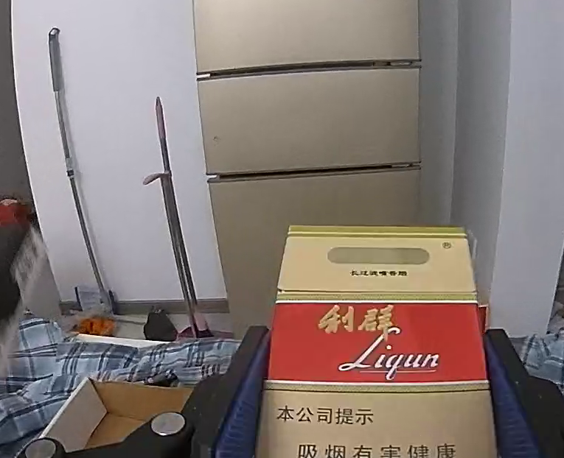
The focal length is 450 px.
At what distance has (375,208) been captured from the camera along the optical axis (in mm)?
1099

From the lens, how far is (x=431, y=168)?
159.8 cm

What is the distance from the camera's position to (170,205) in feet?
4.354

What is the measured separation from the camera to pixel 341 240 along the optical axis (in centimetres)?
13.1

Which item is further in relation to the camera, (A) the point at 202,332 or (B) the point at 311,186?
(A) the point at 202,332

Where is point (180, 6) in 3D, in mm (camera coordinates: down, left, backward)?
(-750, 378, -1400)

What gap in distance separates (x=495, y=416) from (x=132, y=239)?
1.782 m

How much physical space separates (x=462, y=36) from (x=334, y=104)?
26.59 inches

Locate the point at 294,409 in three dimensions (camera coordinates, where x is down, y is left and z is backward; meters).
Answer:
(0.041, -0.002, -0.099)

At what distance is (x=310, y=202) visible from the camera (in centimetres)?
110.6

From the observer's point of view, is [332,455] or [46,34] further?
[46,34]

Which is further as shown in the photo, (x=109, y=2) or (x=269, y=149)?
(x=109, y=2)

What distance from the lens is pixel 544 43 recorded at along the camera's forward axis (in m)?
0.971

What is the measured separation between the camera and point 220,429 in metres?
0.080

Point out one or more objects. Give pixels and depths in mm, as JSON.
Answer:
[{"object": "refrigerator", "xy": [306, 23], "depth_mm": 944}, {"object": "gold-and-red carton", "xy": [377, 376], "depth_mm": 101}]

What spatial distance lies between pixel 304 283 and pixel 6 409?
368 mm

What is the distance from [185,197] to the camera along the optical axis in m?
1.654

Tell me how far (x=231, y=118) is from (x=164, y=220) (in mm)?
768
